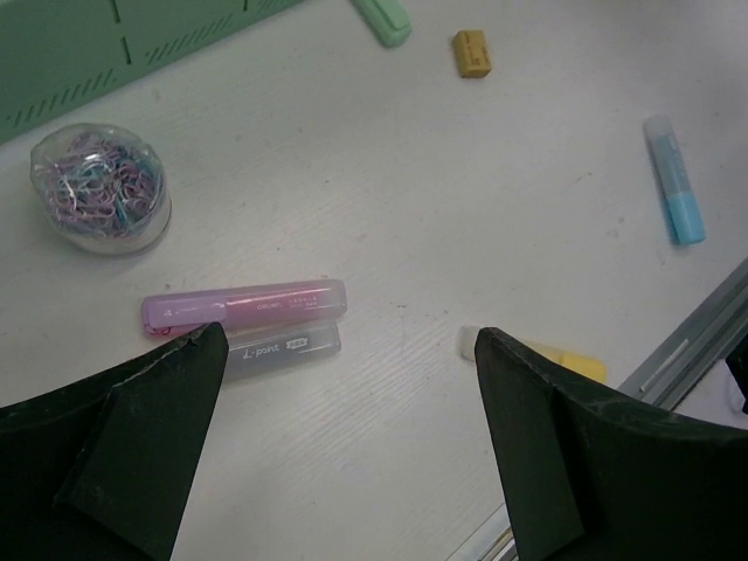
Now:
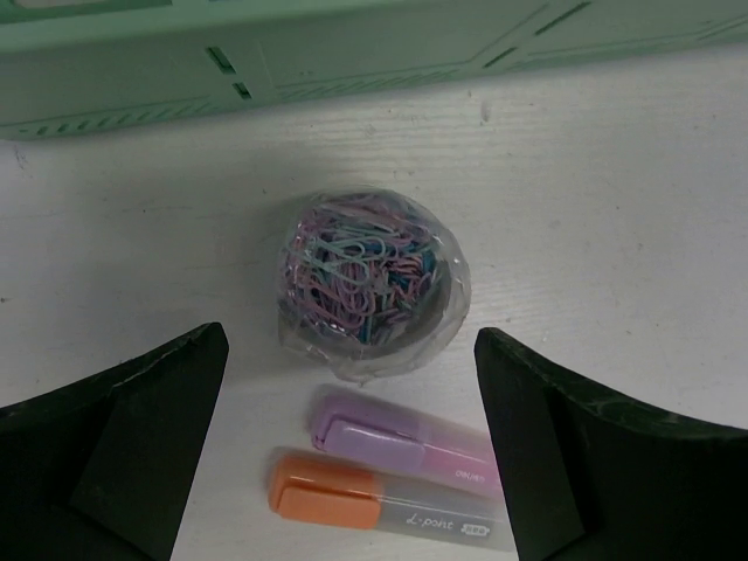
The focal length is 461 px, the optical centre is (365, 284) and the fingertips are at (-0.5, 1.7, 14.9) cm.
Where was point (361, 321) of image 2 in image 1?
[115, 213]
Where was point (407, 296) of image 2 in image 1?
[137, 189]
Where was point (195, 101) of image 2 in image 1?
out of view
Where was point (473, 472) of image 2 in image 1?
[271, 302]
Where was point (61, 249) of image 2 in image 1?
out of view
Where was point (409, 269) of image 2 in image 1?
[128, 172]
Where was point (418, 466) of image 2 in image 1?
[227, 314]
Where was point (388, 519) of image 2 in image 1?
[230, 365]
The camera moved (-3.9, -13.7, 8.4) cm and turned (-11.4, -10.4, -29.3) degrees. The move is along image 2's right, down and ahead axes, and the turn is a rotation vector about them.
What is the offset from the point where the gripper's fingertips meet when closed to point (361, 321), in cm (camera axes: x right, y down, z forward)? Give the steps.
Match in image 1: (115, 213)
Lens distortion: small
Without the rotation = (115, 213) rotated by (11.4, 10.4, 29.3) degrees = (285, 31)
Disparity in y = 31 - 321 = -290 px
Pixels from centre = 31 - 284 = -253 px
Depth = (focal length * move down - pixels from centre * move ahead) / disparity = (461 * (-13.7) - (-253) * 8.4) / (-290) = (-6315.7 - (-2125.2)) / (-290) = -4190.5 / (-290) = 14.4 cm
Right of the camera = (x - centre x) * depth / focal length = (361 - 365) * 14.4 / 461 = -0.1 cm
Down from the camera = (y - centre y) * depth / focal length = (321 - 284) * 14.4 / 461 = 1.2 cm
Offset = (right, down, depth) - fingertips = (-0.1, 1.2, 14.4) - (-0.5, 1.7, 14.9) = (0.4, -0.5, -0.5) cm
Between the fingers? yes
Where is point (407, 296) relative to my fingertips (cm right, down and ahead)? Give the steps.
Match in image 1: (137, 189)
Lens distortion: small
Without the rotation = (137, 189) rotated by (11.4, 10.4, 29.3) degrees = (315, 17)
Disparity in y = 17 - 296 = -279 px
Pixels from centre = 17 - 284 = -267 px
Depth = (focal length * move down - pixels from centre * move ahead) / disparity = (461 * (-13.7) - (-267) * 8.4) / (-279) = (-6315.7 - (-2242.8)) / (-279) = -4072.9 / (-279) = 14.6 cm
Right of the camera = (x - centre x) * depth / focal length = (407 - 365) * 14.6 / 461 = 1.3 cm
Down from the camera = (y - centre y) * depth / focal length = (296 - 284) * 14.6 / 461 = 0.4 cm
Offset = (right, down, depth) - fingertips = (1.3, 0.4, 14.6) - (-0.5, 1.7, 14.9) = (1.8, -1.3, -0.3) cm
Between the fingers? maybe
